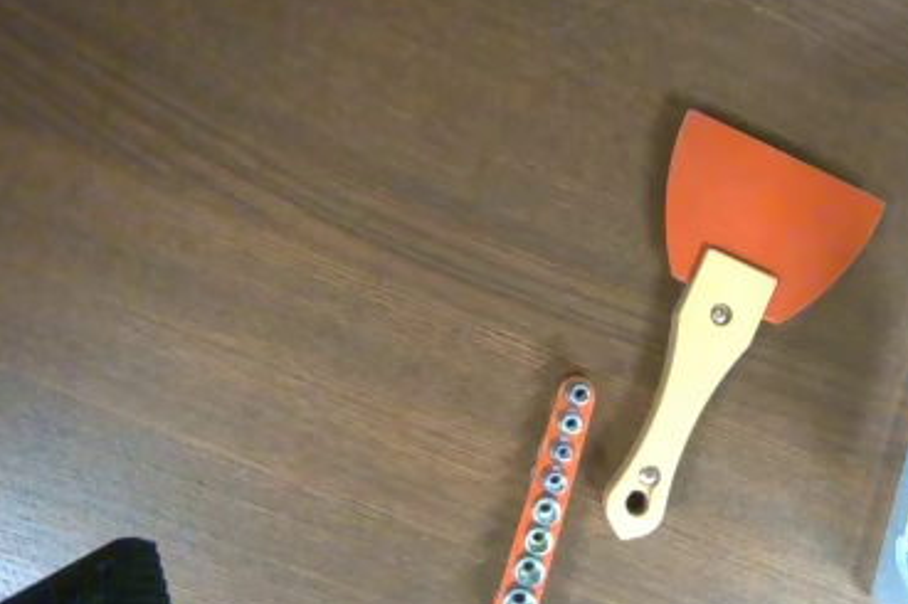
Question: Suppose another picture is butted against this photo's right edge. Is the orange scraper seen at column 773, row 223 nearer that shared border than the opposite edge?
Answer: yes

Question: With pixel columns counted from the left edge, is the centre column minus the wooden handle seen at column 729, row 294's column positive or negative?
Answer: negative

